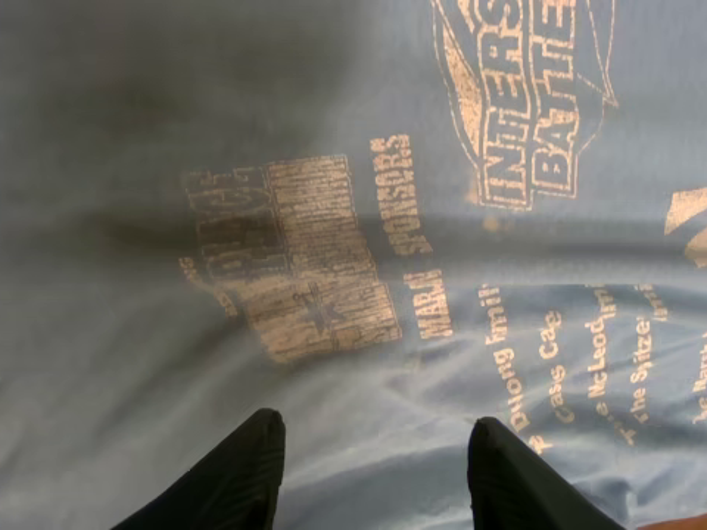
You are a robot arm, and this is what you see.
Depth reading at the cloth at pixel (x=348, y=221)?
16.1 centimeters

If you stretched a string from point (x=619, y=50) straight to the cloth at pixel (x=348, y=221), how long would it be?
10.1 centimeters

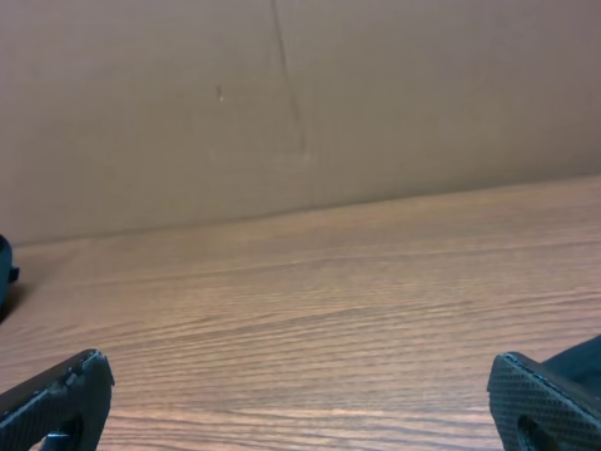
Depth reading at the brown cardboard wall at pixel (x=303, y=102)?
56.6 centimeters

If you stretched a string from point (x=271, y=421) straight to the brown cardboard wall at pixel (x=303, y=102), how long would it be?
41.2 centimeters

